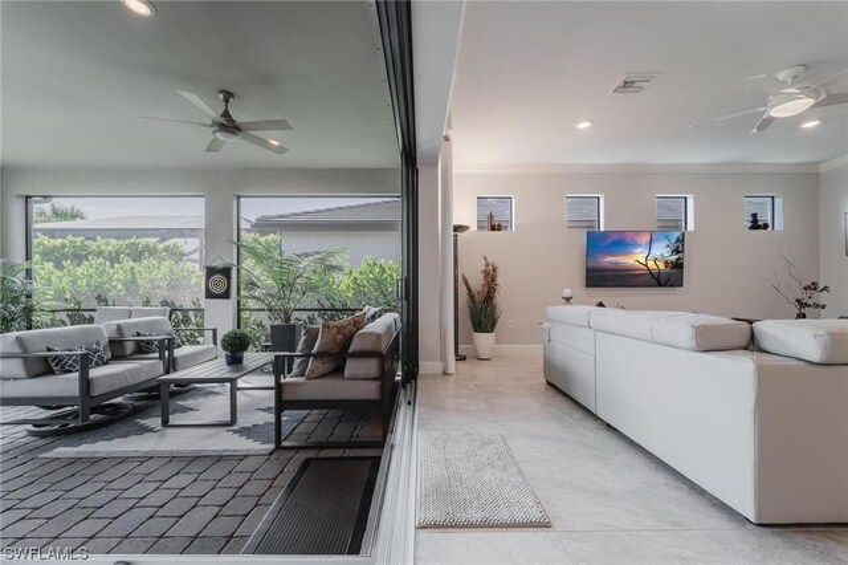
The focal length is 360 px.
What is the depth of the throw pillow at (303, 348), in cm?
269.3
